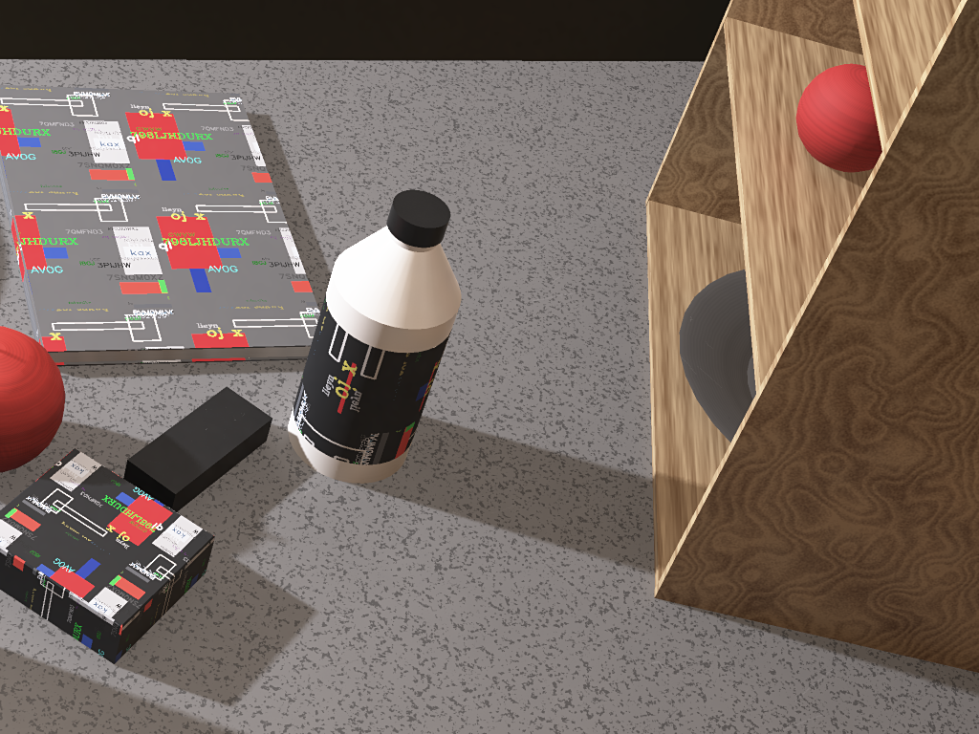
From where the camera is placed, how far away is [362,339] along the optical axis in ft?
3.035

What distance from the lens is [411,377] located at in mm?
945

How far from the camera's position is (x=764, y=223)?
1001mm

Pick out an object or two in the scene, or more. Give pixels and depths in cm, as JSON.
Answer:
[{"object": "block", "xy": [199, 449], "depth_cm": 95.3}, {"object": "box", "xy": [97, 554], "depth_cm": 86.9}]

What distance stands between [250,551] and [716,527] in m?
0.244

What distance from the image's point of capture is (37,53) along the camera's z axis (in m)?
1.594

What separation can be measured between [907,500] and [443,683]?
257 millimetres

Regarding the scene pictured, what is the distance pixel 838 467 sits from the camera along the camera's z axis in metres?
0.920

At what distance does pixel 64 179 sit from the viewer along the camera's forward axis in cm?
109.4

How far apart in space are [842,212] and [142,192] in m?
0.420

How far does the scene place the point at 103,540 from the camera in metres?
0.876

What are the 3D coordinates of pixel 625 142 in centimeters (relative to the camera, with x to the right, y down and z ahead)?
(9.9, -16.3, 131.7)

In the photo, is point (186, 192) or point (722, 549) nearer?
point (722, 549)

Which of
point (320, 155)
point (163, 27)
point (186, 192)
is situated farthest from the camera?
point (163, 27)

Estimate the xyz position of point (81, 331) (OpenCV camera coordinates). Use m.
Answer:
(-0.226, -0.020, 1.003)

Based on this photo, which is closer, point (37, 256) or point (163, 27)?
point (37, 256)

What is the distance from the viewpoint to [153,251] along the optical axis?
106.8cm

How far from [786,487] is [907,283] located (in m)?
0.143
